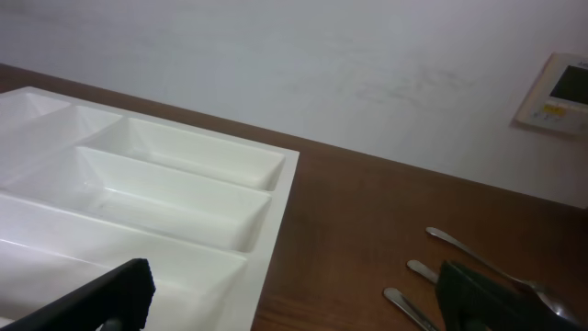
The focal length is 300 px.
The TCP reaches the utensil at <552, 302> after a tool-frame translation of 305 millimeters to the right, 220 millimeters down and 179 millimeters forward.
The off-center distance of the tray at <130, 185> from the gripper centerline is 199 millimeters to the left.
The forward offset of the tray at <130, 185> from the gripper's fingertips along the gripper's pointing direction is 246 millimeters.
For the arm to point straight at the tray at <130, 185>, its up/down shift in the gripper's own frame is 102 millimeters down.
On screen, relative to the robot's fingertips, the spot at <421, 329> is lower.
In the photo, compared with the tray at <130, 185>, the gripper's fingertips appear lower.
